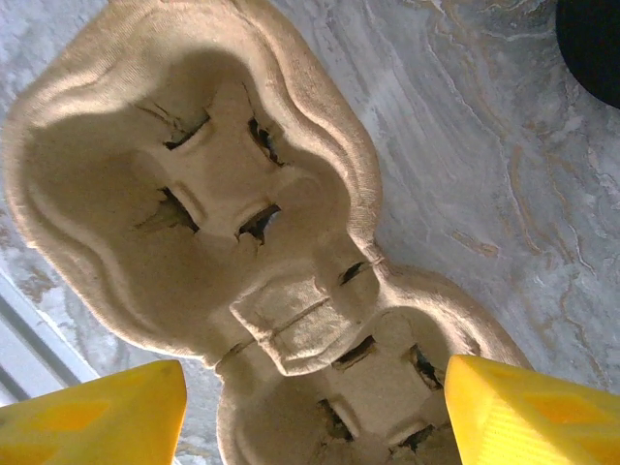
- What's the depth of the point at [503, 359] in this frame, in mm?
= 116
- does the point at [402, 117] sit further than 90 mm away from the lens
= yes
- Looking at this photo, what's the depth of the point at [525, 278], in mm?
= 183
